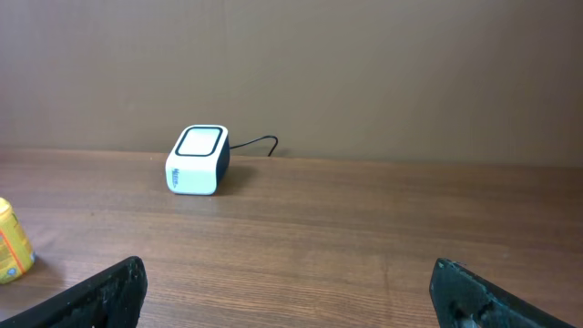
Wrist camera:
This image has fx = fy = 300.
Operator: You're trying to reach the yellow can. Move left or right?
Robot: With respect to the fingers, the yellow can is located on the left.
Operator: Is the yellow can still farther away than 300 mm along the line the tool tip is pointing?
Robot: no
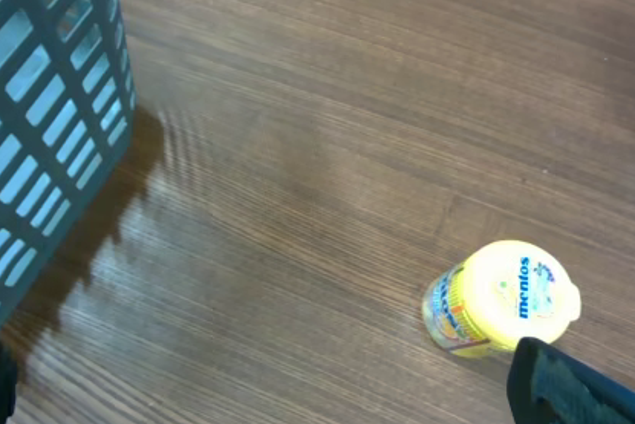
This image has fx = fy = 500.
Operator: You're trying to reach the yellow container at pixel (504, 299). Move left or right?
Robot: With respect to the fingers, the yellow container is located on the right.
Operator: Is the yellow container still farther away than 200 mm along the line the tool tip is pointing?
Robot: no
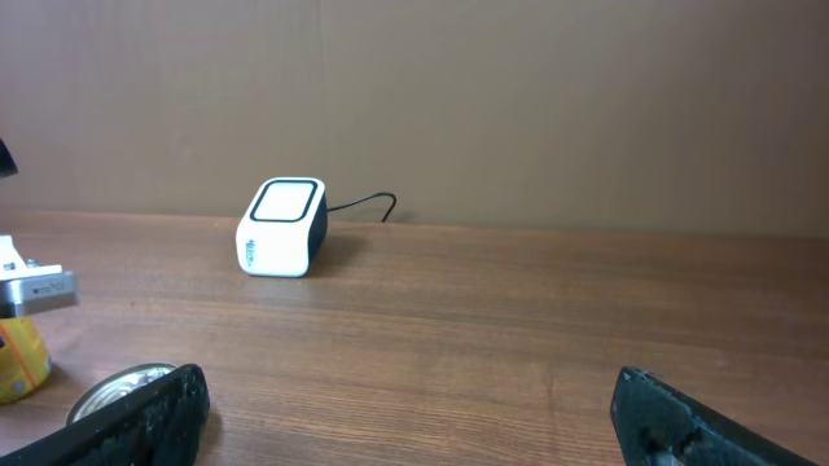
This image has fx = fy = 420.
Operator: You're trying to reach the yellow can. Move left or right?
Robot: With respect to the fingers, the yellow can is located on the left.
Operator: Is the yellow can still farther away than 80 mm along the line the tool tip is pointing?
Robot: yes
